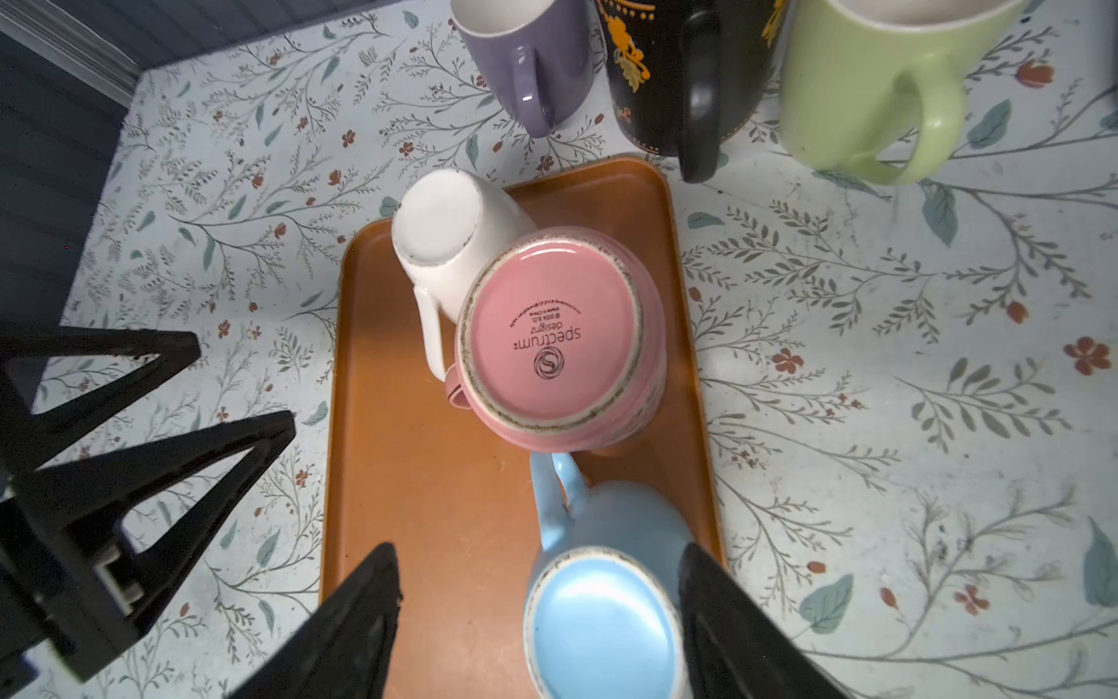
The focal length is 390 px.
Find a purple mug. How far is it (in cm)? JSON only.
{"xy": [520, 60], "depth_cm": 24.2}
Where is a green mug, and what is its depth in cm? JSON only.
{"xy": [865, 85], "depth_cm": 17.3}
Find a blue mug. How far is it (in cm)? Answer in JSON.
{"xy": [598, 624], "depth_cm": 13.9}
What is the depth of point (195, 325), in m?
0.397
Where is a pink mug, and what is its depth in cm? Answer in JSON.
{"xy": [551, 338], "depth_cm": 15.4}
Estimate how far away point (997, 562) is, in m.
0.185
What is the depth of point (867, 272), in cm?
22.6
